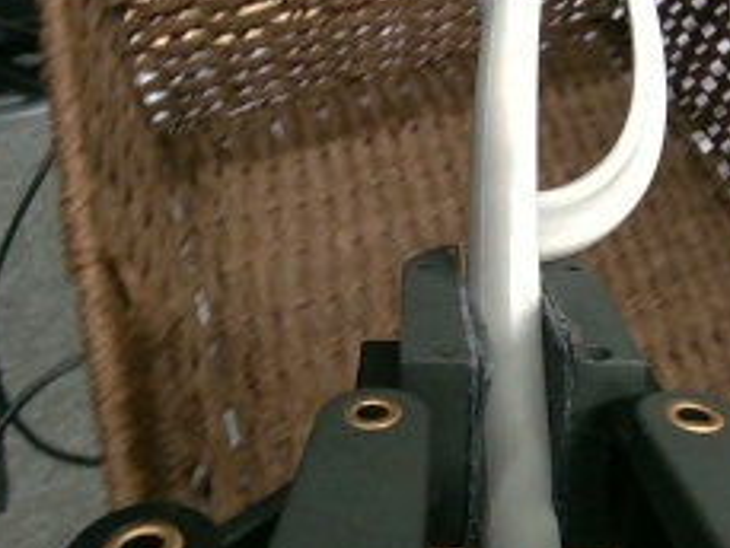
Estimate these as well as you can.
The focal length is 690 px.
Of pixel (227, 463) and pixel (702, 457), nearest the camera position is pixel (702, 457).
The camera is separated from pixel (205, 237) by 297 mm.
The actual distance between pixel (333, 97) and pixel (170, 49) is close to 78 mm.
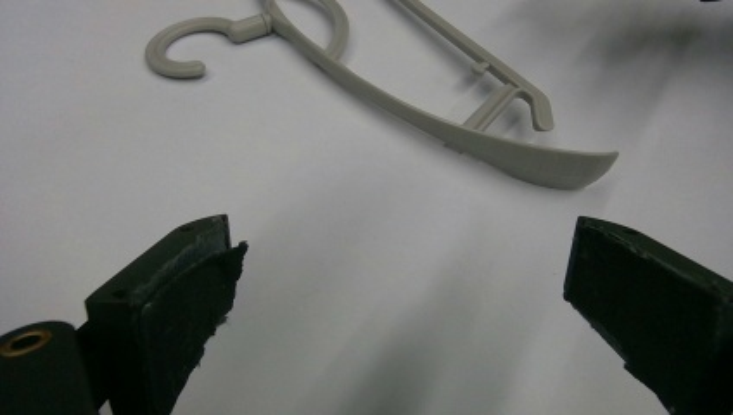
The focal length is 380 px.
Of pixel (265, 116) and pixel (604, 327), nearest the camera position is pixel (604, 327).
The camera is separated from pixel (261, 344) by 154 mm.
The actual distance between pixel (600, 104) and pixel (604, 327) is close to 210 mm.
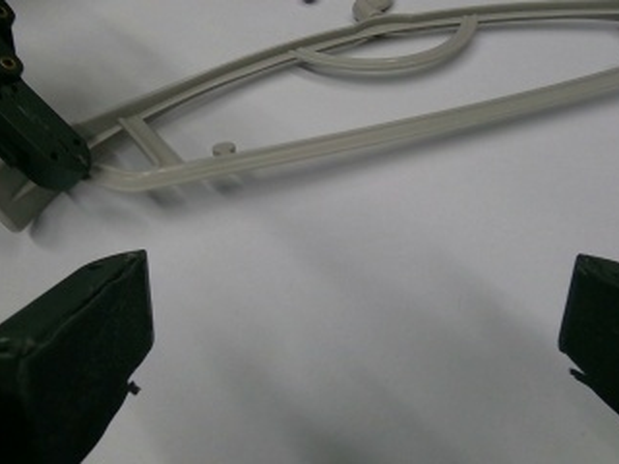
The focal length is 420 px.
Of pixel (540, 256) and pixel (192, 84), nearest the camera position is pixel (540, 256).
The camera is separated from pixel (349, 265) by 172 mm.
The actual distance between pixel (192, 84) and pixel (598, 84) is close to 228 mm.
